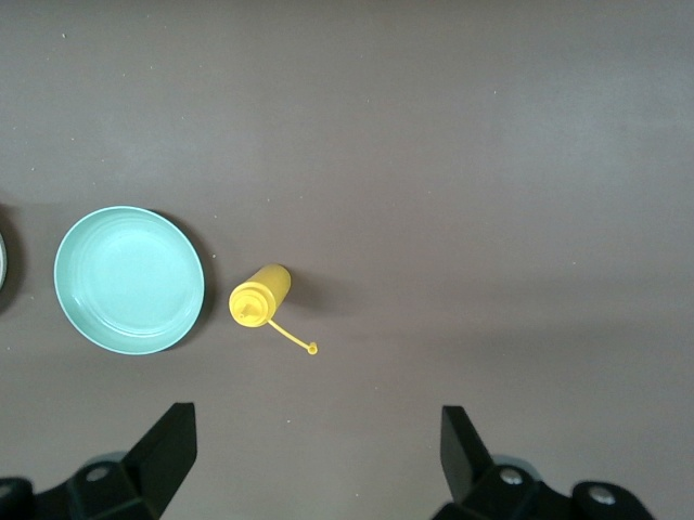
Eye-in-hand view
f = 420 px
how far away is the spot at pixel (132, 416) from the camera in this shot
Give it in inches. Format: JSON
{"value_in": 23.7}

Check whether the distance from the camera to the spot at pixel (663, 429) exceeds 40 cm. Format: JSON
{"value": true}

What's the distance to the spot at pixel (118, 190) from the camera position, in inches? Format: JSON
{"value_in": 21.7}

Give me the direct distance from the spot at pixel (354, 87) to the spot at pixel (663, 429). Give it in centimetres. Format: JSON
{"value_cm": 63.1}

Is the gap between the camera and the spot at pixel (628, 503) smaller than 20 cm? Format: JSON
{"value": true}

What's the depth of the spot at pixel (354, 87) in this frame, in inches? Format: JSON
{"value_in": 20.6}

